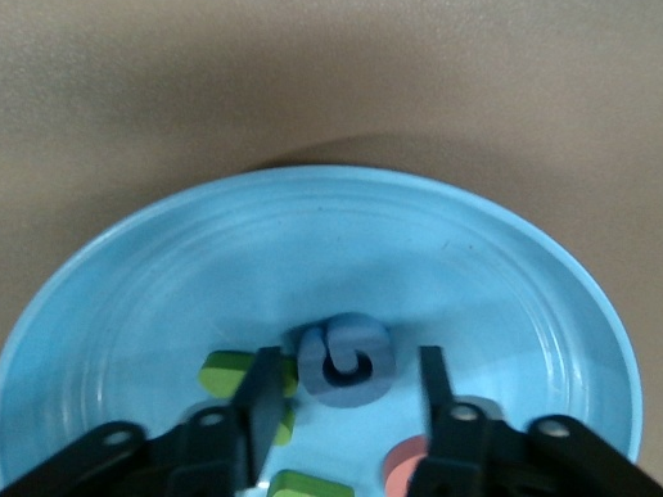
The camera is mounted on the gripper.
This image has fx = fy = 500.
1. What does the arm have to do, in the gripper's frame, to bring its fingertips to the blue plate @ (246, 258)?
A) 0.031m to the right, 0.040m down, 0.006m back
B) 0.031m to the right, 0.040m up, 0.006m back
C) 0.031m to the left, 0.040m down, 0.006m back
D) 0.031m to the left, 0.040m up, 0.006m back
D
